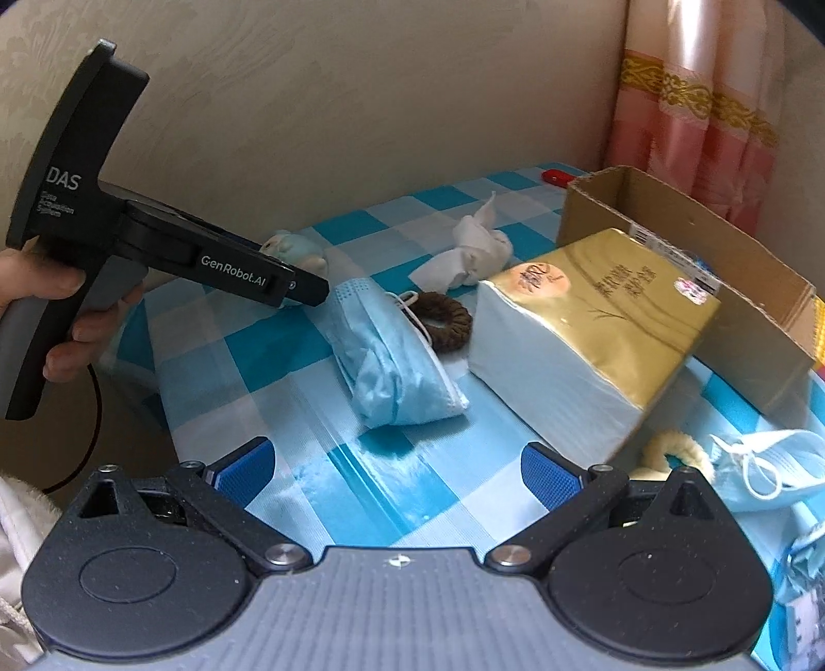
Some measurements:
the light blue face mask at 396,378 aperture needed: 46 mm.
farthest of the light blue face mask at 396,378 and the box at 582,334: The light blue face mask.
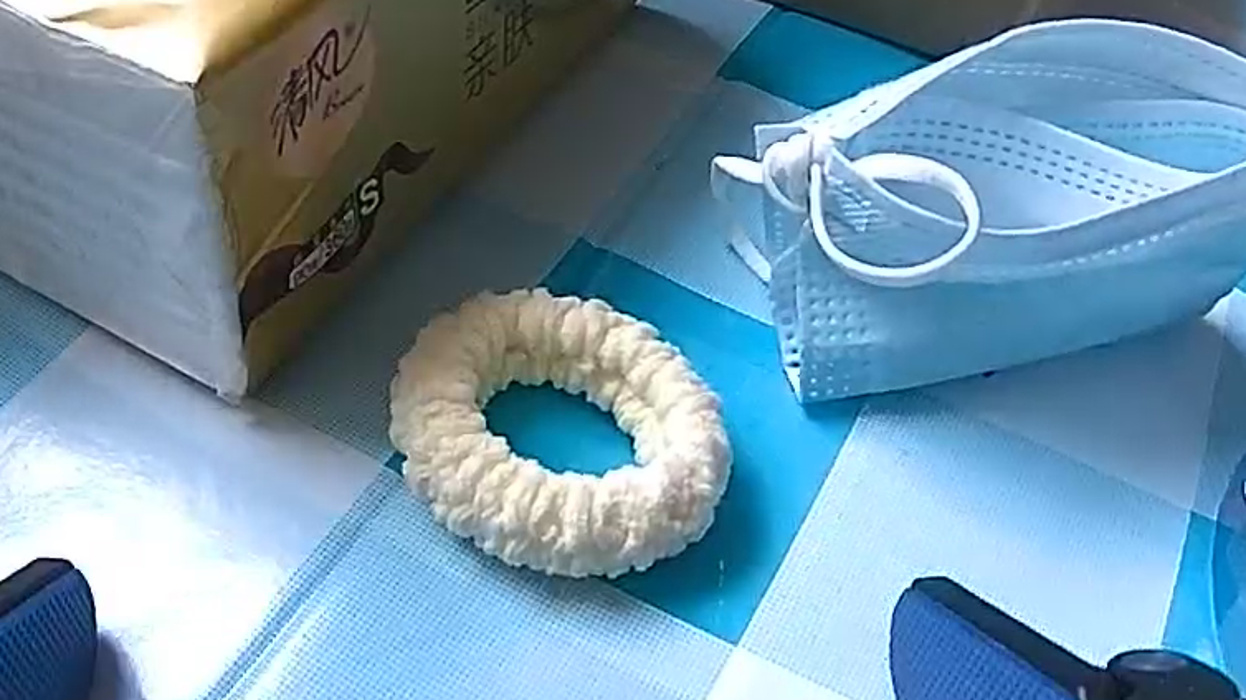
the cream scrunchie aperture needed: 48 mm.
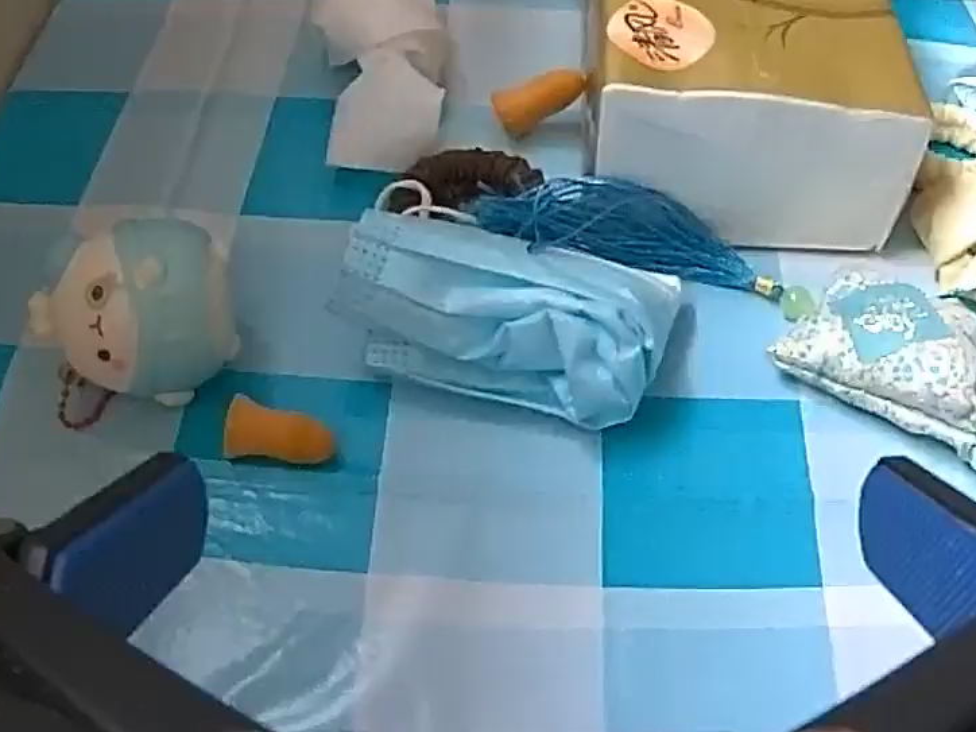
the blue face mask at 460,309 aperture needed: 41 mm.
